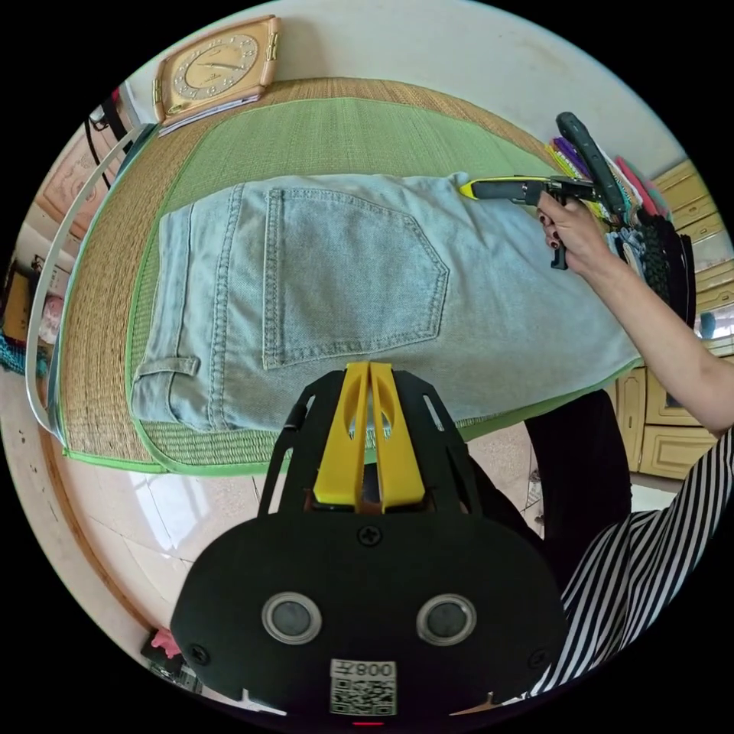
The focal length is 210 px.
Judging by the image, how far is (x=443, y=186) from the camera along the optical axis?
0.23m

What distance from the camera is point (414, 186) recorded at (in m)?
0.23

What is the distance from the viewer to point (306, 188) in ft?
0.60

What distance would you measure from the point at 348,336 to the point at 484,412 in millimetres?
168

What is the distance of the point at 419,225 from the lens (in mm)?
231

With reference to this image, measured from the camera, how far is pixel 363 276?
0.703 feet

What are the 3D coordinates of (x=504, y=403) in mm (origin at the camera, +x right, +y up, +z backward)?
(155, -35, -224)

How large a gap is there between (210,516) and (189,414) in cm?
110.1

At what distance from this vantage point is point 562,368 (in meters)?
0.25

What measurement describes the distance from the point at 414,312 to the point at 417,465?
18.2 cm

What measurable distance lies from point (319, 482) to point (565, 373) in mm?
358

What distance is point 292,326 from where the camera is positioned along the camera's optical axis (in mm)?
183

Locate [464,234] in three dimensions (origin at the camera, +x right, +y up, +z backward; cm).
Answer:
(12.5, 18.8, -24.0)

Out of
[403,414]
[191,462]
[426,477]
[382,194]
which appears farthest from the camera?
[382,194]

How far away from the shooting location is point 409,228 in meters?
0.23

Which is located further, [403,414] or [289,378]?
[289,378]

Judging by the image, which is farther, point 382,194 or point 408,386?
point 382,194

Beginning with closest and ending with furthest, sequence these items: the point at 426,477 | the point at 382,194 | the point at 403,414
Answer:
the point at 426,477
the point at 403,414
the point at 382,194

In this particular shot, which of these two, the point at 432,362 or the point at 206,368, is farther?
the point at 432,362

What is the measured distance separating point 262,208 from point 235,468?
0.884 ft

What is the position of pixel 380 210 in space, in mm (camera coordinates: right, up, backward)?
(9, 193, -213)

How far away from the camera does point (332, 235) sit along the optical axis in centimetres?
19.9

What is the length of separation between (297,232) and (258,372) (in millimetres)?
145
